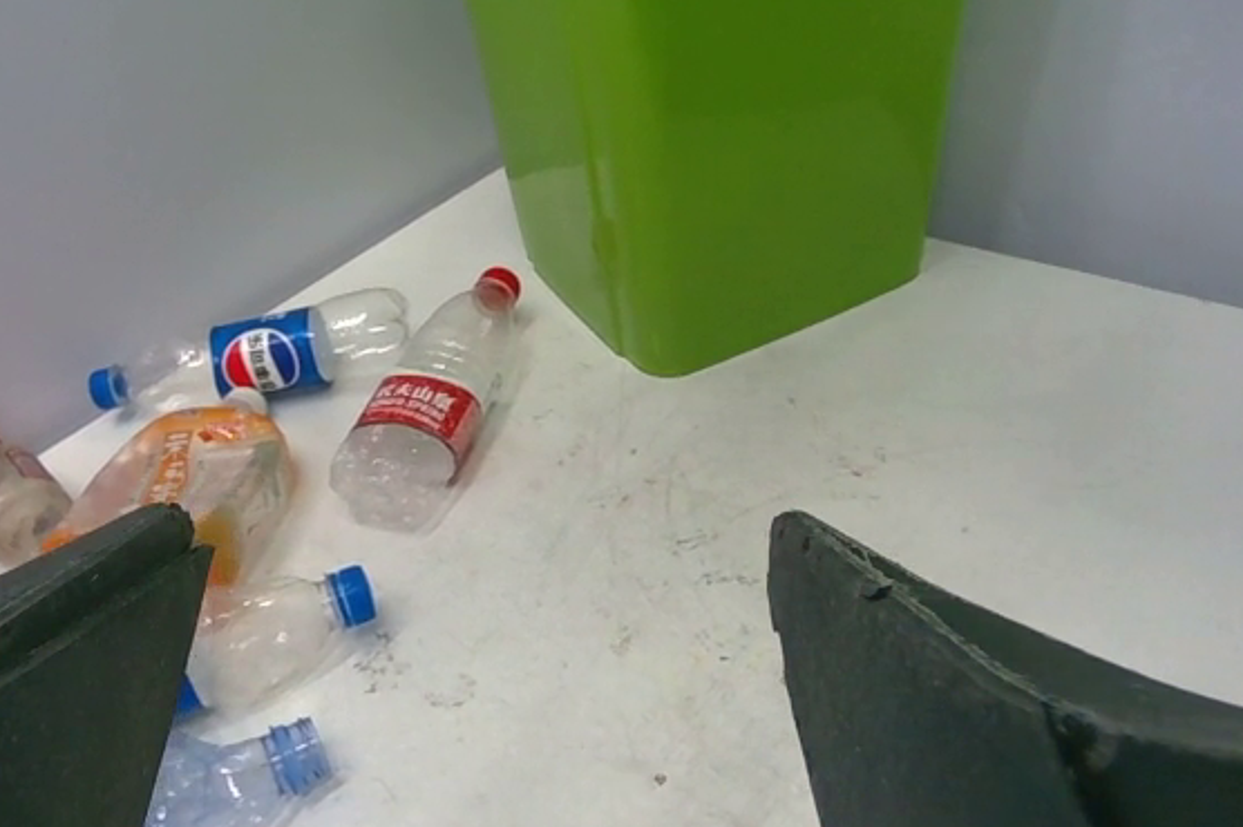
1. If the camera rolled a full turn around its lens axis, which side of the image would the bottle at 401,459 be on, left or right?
left
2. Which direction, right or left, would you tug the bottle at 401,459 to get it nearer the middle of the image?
right
